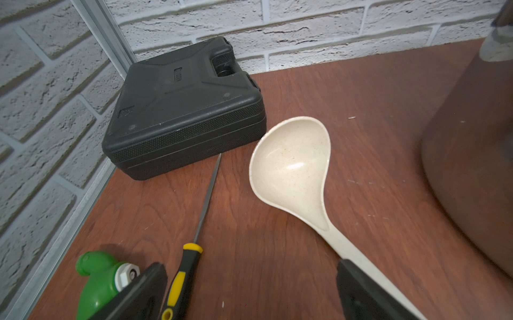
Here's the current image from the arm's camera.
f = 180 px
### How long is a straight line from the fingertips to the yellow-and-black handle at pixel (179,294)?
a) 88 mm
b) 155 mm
a)

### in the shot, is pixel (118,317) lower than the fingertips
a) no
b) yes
b)

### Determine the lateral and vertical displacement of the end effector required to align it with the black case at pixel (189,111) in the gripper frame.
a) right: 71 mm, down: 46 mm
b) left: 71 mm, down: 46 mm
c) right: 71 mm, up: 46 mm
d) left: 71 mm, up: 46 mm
d)

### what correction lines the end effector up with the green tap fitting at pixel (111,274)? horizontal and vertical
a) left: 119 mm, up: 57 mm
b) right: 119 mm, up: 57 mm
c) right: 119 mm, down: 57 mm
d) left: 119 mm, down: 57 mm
d)

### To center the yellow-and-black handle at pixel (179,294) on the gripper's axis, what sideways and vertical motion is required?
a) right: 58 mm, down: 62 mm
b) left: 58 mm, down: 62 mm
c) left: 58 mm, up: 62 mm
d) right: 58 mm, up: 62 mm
b)

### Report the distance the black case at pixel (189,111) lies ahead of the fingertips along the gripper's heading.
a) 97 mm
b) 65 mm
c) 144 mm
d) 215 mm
c)

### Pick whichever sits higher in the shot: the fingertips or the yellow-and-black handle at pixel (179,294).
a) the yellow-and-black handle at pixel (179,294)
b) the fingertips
b)

